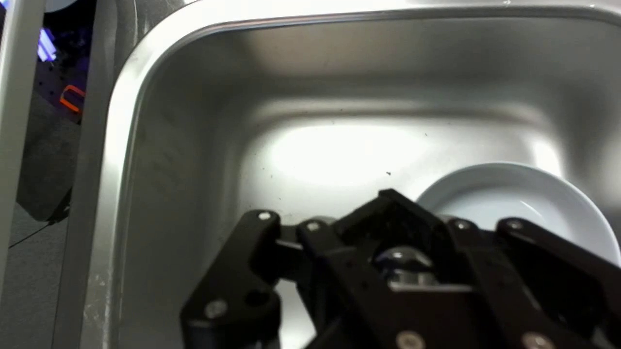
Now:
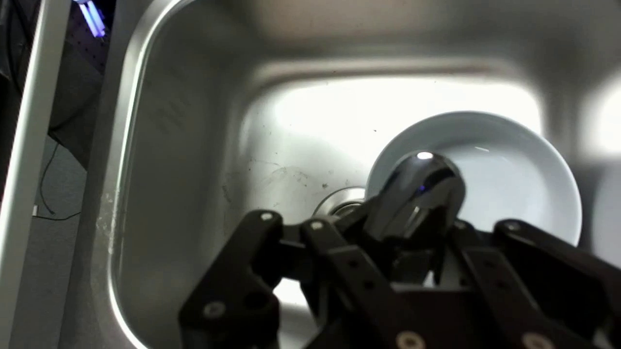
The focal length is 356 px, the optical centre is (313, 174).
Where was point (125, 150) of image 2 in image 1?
[118, 218]
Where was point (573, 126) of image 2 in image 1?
[596, 176]
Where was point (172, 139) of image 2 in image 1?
[167, 194]
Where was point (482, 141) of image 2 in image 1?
[505, 188]
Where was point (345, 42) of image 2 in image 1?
[356, 82]
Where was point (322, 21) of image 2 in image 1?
[339, 62]
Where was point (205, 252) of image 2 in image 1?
hidden
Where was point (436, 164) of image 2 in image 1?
moved
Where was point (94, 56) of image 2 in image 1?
[44, 84]
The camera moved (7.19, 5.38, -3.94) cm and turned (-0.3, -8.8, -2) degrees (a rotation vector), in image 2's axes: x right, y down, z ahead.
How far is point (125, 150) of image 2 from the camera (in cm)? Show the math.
Same point in image 1: (118, 218)
Lens distortion: small
Without the rotation = (118, 218) rotated by (0.3, 8.8, 2) degrees = (183, 208)
Shift in x = 183 - 125 = 58 px
Pixels from centre = 183 - 313 = -130 px
Depth = (focal length × move right - pixels from centre × move ahead) / shift = (356 × 7.19 - (-130) × (-3.94)) / 58 = (2559.64 - 512.2) / 58 = 2047.44 / 58 = 35.3 cm
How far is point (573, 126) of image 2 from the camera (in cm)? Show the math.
Same point in image 1: (596, 176)
Lens distortion: small
Without the rotation = (596, 176) rotated by (0.3, 8.8, 2) degrees = (698, 187)
Shift in x = 698 - 573 = 125 px
Pixels from centre = 698 - 313 = 385 px
Depth = (focal length × move right - pixels from centre × move ahead) / shift = (356 × 7.19 - 385 × (-3.94)) / 125 = (2559.64 - (-1516.9)) / 125 = 4076.54 / 125 = 32.6 cm
